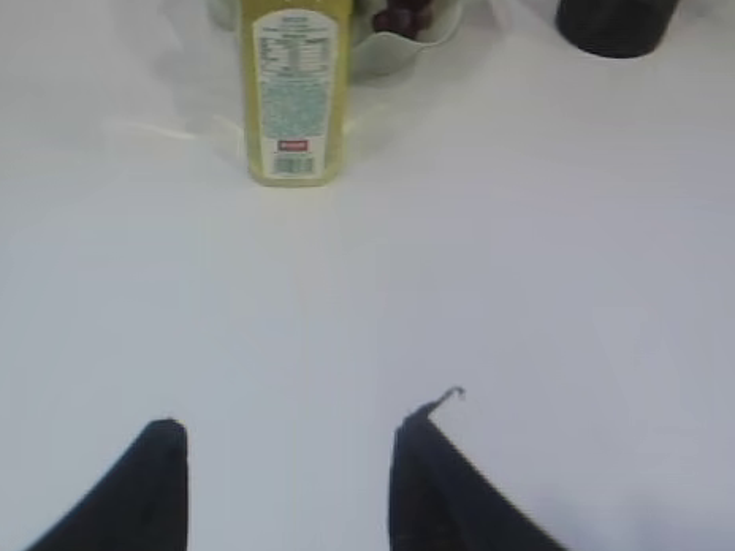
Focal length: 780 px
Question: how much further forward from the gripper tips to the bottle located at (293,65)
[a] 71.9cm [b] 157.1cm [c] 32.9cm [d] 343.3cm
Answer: [c]

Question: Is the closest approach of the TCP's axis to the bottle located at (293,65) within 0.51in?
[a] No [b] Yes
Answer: [a]

